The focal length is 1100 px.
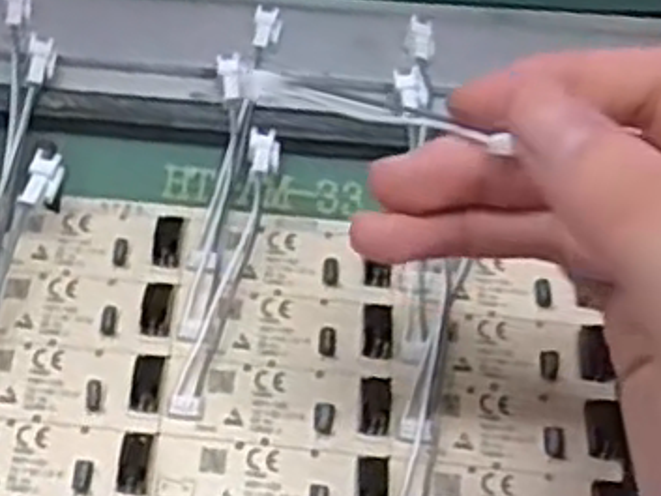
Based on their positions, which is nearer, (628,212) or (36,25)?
(628,212)

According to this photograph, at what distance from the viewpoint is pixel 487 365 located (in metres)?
0.331

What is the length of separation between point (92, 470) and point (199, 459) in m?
0.030

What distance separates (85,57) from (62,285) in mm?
86

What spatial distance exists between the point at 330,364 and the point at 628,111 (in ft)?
0.418

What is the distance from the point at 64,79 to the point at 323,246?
0.105 m

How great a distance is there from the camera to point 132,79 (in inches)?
14.51

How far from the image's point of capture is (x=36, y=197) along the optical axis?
32.3cm

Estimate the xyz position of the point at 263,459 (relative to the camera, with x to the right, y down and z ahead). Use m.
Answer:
(-0.019, 0.060, 0.310)

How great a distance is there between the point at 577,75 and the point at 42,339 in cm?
17.5

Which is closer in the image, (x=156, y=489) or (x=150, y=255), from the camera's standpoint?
(x=156, y=489)

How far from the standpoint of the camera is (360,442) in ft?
1.029

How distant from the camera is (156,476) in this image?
0.303m

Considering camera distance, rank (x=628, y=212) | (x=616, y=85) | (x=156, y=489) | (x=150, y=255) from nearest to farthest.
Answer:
(x=628, y=212) < (x=616, y=85) < (x=156, y=489) < (x=150, y=255)

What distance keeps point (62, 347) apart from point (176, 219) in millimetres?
55

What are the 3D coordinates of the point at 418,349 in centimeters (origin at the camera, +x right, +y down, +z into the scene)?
(2.5, 3.0, 32.8)

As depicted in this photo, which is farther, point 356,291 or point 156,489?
point 356,291

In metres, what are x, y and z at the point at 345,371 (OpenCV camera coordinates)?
(0.004, 0.036, 0.325)

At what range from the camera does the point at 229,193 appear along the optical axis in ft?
1.142

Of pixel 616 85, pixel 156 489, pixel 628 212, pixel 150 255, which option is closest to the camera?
pixel 628 212

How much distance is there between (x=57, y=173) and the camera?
32.7cm

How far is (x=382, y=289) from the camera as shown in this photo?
340mm

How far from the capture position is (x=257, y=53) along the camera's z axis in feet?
1.210
